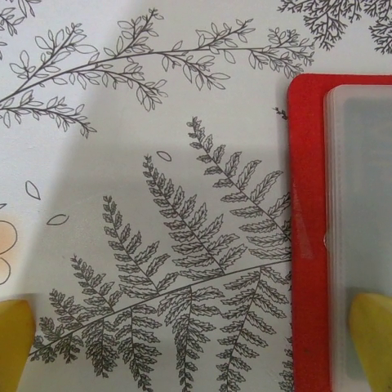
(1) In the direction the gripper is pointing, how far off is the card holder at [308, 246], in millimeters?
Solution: 14
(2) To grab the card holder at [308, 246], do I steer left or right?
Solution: right
